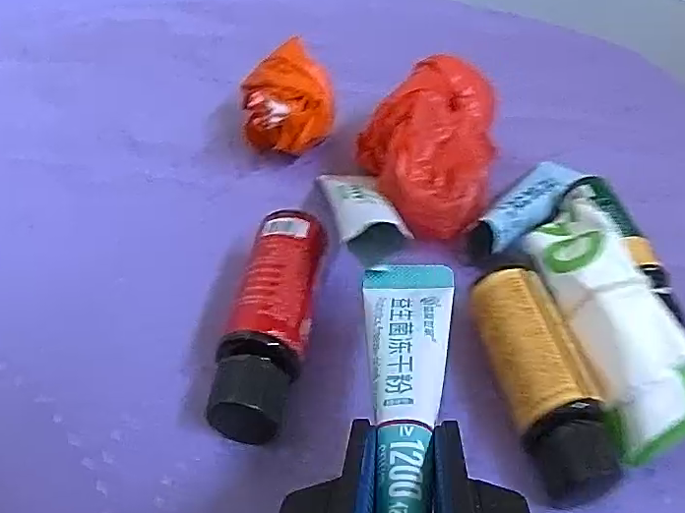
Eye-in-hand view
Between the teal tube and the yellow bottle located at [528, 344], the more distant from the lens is the yellow bottle.
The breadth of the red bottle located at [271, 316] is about 0.022 m.
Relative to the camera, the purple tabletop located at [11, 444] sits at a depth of 0.138 m.
